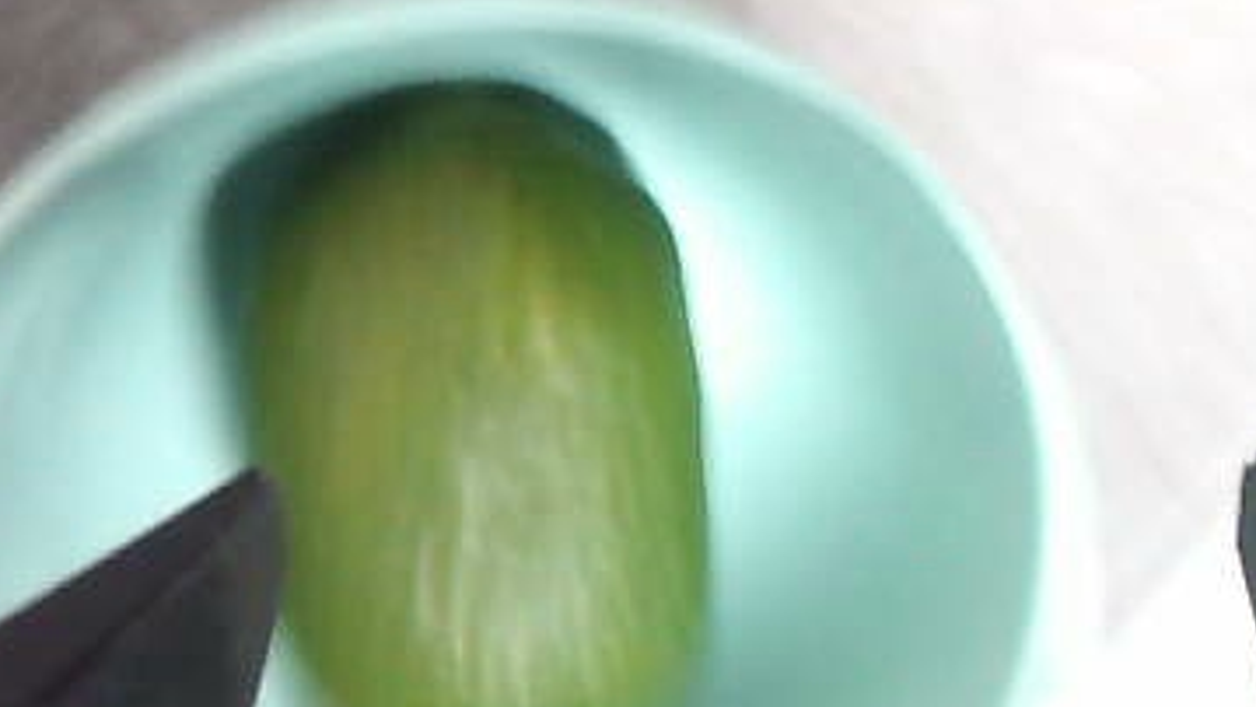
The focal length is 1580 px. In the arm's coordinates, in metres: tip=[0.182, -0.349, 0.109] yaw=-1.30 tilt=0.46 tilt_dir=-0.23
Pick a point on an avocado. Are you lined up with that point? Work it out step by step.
Avocado: pixel (481, 495)
Spot straight below the gripper: (681, 424)
Gap right in the image ≈ -0.021 m
Gap up in the image ≈ -0.006 m
Image right, in the arm's axes = (cos(yaw), sin(yaw)) = (cos(-1.30), sin(-1.30)) = (0.267, -0.964)
Image up, in the arm's axes = (-sin(yaw), cos(yaw)) = (0.964, 0.267)
Move = gap right * image right + gap up * image up = -0.021 * (0.267, -0.964) + (-0.006) * (0.964, 0.267) = (-0.011, 0.019) m
Goal = tip + move = (0.182, -0.349) + (-0.011, 0.019) = (0.171, -0.330) m
Length of the move = sqrt((-0.011)^2 + 0.019^2) = 0.022 m
Lined up (within 0.02 m)? 0.022 >= 0.02, so no
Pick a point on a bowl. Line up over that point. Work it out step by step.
Bowl: pixel (918, 439)
Spot straight below the gripper: (681, 424)
Gap right in the image ≈ 0.031 m
Gap up in the image ≈ -0.005 m
Image right, in the arm's axes = (cos(yaw), sin(yaw)) = (cos(-1.30), sin(-1.30)) = (0.267, -0.964)
Image up, in the arm's axes = (-sin(yaw), cos(yaw)) = (0.964, 0.267)
Move = gap right * image right + gap up * image up = 0.031 * (0.267, -0.964) + (-0.005) * (0.964, 0.267) = (0.003, -0.031) m
Goal = tip + move = (0.182, -0.349) + (0.003, -0.031) = (0.185, -0.380) m
Length of the move = sqrt(0.003^2 + (-0.031)^2) = 0.031 m
Lined up before moving (within 0.02 m)? 0.031 >= 0.02, so no
